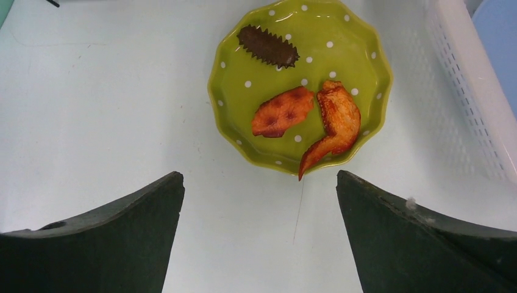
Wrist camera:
**Question:** If this photo were flipped top to bottom, which half would the part of the white basket at (481, 101) appear in, right or left? Format: JSON
**Answer:** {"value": "right"}

**Question:** Viewed in portrait after a clockwise quarter-turn, does the blue plate at (494, 18) lie toward the top or bottom? Format: JSON
**Answer:** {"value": "bottom"}

